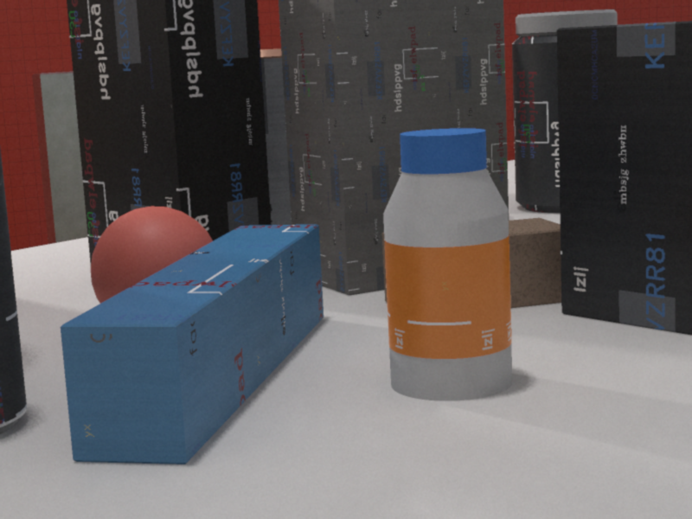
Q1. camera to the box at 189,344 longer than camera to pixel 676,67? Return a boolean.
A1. false

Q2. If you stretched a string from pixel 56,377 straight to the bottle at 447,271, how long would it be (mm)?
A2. 167 millimeters

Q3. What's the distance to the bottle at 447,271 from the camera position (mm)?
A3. 401 millimeters

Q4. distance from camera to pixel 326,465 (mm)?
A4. 352 millimeters

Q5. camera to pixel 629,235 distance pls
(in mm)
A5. 493 millimeters

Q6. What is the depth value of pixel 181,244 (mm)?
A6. 503 millimeters

